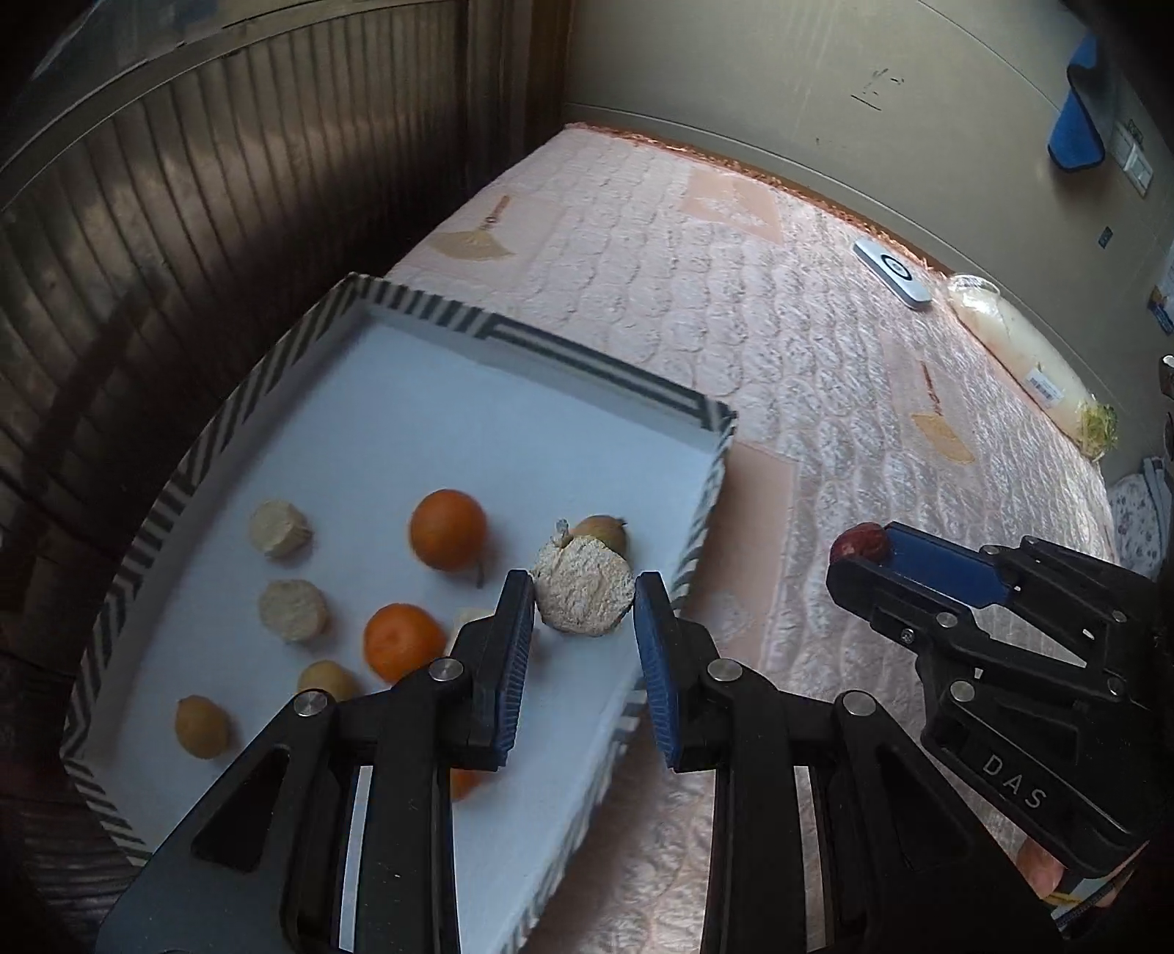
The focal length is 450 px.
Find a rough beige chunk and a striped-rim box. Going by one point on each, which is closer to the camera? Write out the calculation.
Rough beige chunk: at (584, 591), depth ≈ 12.2 cm
Striped-rim box: at (705, 419), depth ≈ 20.8 cm
Compare the depths: 12.2 < 20.8
Answer: rough beige chunk
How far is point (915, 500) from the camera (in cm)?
23.2
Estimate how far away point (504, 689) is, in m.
0.077
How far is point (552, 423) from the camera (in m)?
0.224
